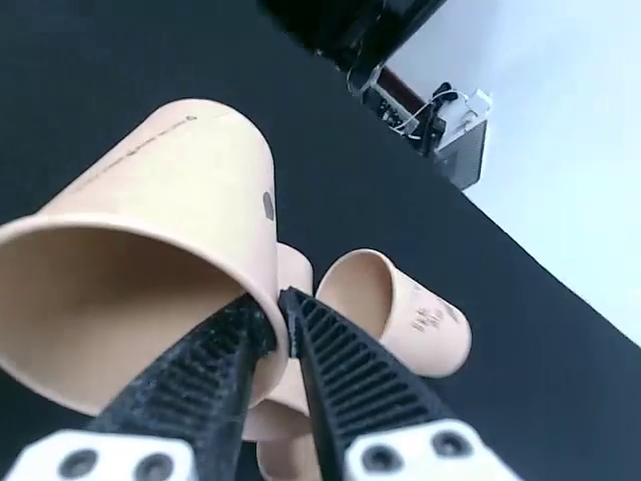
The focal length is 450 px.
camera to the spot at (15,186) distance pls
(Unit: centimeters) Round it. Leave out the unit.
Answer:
23
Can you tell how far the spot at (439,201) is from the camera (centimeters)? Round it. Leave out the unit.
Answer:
41
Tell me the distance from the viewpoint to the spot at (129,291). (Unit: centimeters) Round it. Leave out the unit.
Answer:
17
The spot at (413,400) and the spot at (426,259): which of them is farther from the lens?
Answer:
spot at (426,259)
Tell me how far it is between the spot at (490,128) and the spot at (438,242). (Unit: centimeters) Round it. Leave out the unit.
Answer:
90
